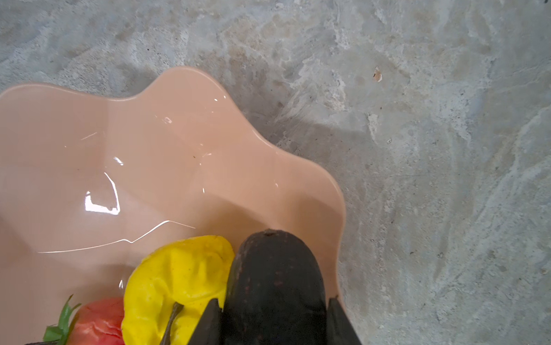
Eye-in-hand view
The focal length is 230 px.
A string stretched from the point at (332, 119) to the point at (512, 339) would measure twenty-one centimetres.
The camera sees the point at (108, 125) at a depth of fifteen centimetres.
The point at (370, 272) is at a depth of eighteen centimetres.
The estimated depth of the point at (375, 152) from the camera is nineteen centimetres.
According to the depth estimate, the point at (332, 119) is nineteen centimetres from the camera.
